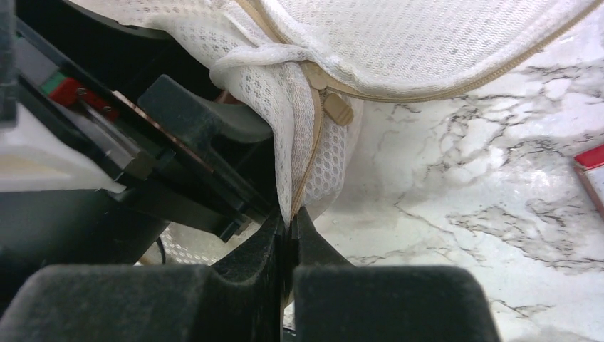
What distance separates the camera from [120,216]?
10.5cm

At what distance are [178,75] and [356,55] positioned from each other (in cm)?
8.5

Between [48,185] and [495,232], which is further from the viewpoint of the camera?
[495,232]

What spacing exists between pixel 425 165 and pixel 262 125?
0.368 ft

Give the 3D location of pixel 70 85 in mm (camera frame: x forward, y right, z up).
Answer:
(85, -65, 24)

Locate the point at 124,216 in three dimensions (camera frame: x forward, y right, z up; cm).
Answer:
(10.6, -6.2, -1.5)

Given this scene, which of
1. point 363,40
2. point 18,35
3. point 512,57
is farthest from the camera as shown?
point 363,40

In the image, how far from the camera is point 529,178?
0.163 metres

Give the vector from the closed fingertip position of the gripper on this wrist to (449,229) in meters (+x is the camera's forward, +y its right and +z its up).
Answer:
(0.039, 0.096, -0.016)

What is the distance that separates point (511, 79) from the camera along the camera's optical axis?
0.156 m

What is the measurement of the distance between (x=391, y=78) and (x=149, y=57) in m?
0.107

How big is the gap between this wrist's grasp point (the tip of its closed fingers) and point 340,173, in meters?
0.031

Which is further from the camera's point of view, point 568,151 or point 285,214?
point 568,151

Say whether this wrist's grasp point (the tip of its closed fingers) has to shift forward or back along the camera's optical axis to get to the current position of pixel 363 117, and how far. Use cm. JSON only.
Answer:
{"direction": "forward", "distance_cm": 4.4}

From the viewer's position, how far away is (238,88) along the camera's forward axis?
0.410 ft

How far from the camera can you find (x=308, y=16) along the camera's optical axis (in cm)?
14.9

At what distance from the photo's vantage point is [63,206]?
0.318 ft

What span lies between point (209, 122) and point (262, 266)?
0.128 ft

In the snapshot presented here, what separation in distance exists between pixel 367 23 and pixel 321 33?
0.079ft

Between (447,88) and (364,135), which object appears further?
(364,135)

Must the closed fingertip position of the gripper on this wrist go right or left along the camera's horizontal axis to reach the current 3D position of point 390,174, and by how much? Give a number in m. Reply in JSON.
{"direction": "right", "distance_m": 0.061}

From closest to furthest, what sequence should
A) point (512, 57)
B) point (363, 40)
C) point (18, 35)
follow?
1. point (18, 35)
2. point (512, 57)
3. point (363, 40)

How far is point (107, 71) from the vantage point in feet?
0.410

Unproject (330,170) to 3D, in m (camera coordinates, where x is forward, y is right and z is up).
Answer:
(0.148, 0.013, 0.001)

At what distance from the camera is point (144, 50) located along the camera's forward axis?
131 mm

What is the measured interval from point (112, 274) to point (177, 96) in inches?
2.17

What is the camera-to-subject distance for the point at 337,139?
0.486ft
